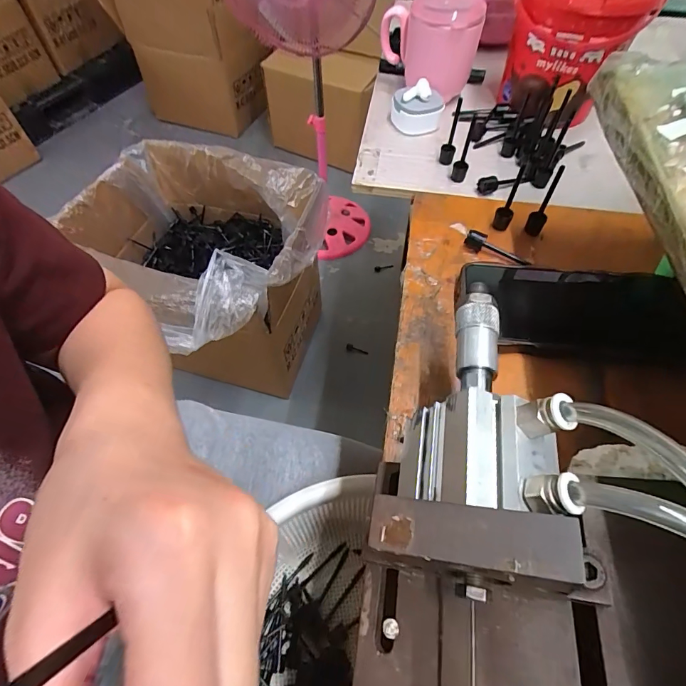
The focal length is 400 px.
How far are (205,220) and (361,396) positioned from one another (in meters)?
0.61

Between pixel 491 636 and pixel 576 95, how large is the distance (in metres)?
0.49

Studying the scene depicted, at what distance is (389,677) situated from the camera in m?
0.18

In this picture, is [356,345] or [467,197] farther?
[356,345]

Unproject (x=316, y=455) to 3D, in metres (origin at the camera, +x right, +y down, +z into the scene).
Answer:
(-0.031, 0.130, 0.468)

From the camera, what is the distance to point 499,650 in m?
0.17

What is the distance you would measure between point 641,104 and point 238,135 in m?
1.74

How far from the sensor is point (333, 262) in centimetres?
129.0

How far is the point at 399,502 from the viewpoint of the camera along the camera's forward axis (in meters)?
0.15

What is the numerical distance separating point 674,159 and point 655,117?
0.123 ft

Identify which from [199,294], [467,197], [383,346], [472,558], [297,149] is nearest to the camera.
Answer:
[472,558]

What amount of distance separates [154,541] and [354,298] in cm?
112.7

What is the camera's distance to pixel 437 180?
41.1 cm

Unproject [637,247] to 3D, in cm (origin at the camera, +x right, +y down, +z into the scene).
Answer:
(24.8, -8.0, 34.0)

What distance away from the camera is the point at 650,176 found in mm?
200

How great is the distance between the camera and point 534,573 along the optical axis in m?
0.13

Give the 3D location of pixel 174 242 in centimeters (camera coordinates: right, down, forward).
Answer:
(-42.3, -25.3, 101.3)

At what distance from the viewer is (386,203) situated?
4.704 feet

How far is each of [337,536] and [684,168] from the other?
0.46 meters

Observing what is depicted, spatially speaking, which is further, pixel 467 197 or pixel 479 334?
pixel 467 197

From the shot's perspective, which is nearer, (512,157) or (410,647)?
(410,647)

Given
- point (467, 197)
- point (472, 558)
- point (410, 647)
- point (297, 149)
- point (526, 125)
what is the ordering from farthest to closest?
point (297, 149) → point (526, 125) → point (467, 197) → point (410, 647) → point (472, 558)

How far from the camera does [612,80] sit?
0.25 metres
